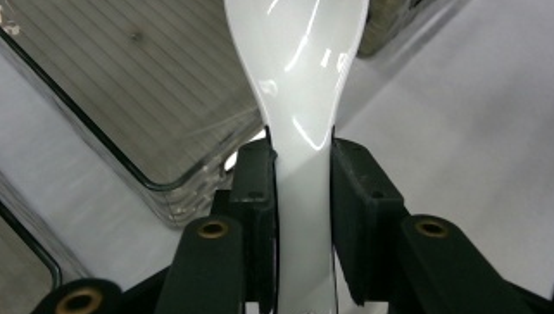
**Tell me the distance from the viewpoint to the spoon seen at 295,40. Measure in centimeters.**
It's about 8.8 cm away.

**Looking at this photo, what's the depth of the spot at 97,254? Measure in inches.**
Close to 8.0 in.

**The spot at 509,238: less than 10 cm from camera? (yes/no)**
No.

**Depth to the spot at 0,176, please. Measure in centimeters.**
Estimated at 21.3 cm.

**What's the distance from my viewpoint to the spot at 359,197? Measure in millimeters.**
75 mm or so.

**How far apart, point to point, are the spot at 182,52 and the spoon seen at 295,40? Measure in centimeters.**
That's roughly 19.7 cm.

